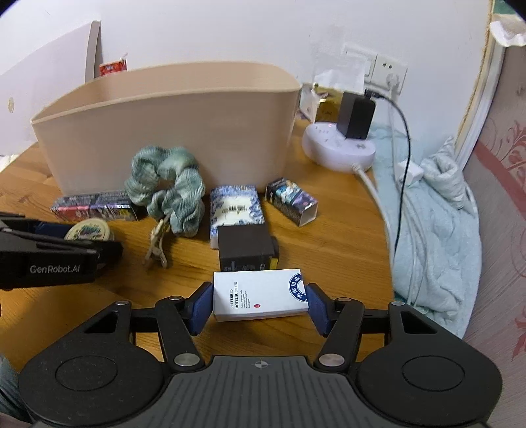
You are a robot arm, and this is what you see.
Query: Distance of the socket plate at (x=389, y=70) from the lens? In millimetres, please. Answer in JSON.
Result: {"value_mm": 465}
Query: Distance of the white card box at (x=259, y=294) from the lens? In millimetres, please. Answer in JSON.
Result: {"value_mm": 143}
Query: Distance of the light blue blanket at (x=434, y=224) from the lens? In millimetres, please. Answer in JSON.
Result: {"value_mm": 395}
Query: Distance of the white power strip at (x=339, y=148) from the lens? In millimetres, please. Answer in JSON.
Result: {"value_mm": 312}
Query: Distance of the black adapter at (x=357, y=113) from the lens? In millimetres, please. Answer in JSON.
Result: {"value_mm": 306}
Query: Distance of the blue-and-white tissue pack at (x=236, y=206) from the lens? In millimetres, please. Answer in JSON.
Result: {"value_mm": 219}
